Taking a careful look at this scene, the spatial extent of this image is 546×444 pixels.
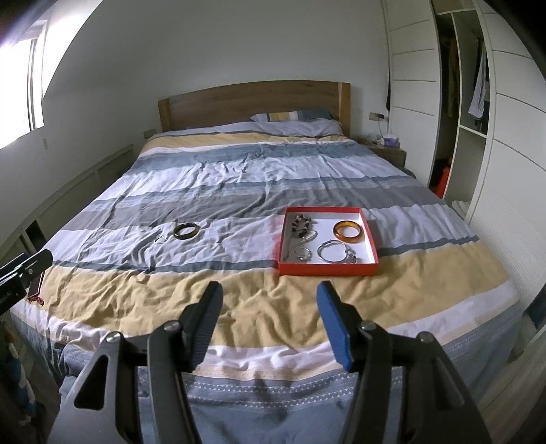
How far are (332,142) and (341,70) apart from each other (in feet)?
3.216

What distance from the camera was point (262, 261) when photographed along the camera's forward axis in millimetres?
450

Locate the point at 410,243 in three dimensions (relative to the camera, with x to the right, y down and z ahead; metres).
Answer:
(0.357, 0.034, 0.446)

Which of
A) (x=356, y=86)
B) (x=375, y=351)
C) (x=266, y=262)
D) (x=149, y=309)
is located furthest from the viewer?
(x=356, y=86)

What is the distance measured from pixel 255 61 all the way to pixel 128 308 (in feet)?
6.751

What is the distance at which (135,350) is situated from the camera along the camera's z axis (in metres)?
0.061

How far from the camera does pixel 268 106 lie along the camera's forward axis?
1.671 m

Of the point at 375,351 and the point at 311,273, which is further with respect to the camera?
the point at 311,273

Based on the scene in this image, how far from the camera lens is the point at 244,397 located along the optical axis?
21.7 cm

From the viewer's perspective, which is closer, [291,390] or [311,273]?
[291,390]

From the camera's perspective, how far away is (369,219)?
54.2 centimetres

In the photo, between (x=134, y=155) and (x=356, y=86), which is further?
(x=134, y=155)

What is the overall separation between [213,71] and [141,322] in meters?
2.066

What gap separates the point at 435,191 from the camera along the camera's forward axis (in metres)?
1.355

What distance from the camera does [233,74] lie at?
1536 millimetres

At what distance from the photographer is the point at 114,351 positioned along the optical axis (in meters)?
0.053

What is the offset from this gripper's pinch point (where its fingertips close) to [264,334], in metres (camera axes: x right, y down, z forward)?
(-0.009, 0.132, 0.180)

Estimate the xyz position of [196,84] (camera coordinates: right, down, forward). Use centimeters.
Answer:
(-70.3, -138.5, 156.4)

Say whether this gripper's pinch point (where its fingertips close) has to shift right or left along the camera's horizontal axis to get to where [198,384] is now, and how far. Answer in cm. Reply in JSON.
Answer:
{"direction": "left", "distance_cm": 10.4}

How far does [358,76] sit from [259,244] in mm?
2046

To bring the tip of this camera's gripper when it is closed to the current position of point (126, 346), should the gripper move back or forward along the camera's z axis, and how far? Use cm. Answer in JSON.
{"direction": "back", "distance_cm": 6.8}

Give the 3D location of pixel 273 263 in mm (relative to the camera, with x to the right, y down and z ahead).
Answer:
(8, 71, 441)

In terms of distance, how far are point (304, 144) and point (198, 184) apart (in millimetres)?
814

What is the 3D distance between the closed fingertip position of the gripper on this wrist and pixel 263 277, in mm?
291

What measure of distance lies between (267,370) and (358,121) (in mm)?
2208

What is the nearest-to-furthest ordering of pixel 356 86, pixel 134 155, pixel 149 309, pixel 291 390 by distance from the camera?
pixel 291 390 < pixel 149 309 < pixel 356 86 < pixel 134 155

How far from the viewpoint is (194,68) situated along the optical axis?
1.465 m
